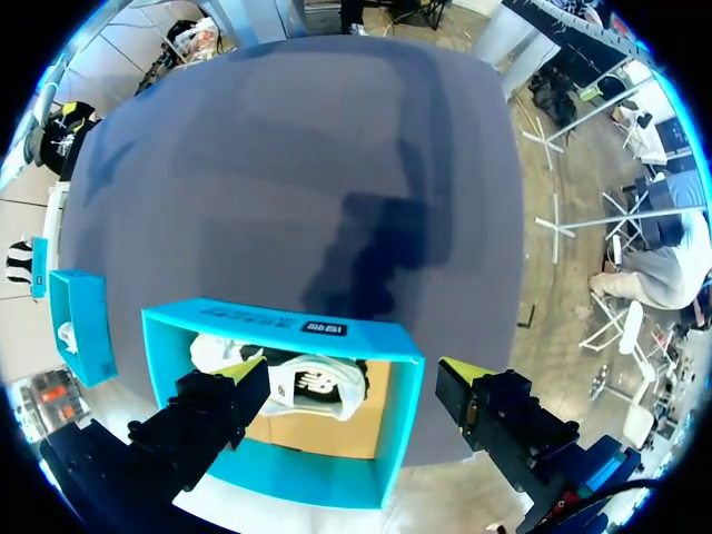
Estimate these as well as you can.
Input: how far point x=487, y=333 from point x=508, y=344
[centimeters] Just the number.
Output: 6.2
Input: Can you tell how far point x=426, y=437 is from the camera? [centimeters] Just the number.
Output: 36.4
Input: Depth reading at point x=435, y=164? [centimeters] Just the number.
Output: 35.4
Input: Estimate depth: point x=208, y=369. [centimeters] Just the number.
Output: 29.2
